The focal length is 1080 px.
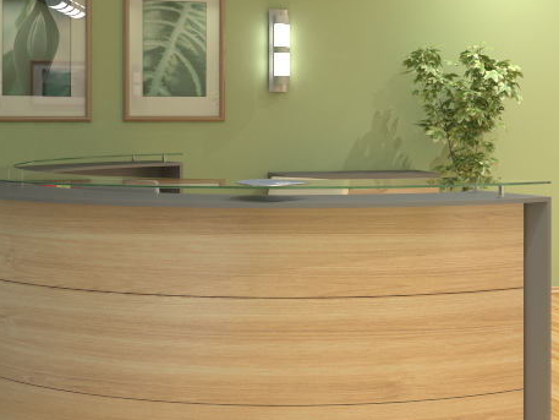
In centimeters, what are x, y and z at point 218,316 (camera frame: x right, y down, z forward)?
(-22, 38, 401)

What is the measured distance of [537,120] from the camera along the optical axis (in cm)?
821

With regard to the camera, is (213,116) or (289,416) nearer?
(289,416)

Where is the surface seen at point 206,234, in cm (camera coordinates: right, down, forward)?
(-26, 9, 399)

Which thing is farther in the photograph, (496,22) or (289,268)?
(496,22)

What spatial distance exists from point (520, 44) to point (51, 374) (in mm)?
5042

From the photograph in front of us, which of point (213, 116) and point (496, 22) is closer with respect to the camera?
point (213, 116)

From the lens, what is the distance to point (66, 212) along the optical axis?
4.20 metres

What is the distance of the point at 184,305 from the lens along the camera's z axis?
4.03 meters

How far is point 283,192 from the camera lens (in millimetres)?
5808

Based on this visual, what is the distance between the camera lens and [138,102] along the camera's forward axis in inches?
291

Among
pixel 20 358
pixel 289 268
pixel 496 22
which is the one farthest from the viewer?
pixel 496 22

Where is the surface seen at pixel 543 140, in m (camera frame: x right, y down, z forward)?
(2.03, -0.53, 8.24)

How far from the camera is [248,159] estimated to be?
7637mm

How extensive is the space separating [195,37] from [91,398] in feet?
12.4

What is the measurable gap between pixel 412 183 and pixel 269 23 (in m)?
3.79

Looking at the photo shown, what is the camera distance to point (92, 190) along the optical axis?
453 cm

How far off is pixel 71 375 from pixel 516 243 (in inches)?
69.4

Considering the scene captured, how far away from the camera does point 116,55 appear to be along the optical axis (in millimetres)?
7334

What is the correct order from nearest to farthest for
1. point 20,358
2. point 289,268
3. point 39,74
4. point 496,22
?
point 289,268
point 20,358
point 39,74
point 496,22

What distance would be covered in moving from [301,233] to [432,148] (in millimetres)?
4223

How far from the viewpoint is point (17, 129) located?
721cm

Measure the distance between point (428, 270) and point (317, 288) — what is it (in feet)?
1.37
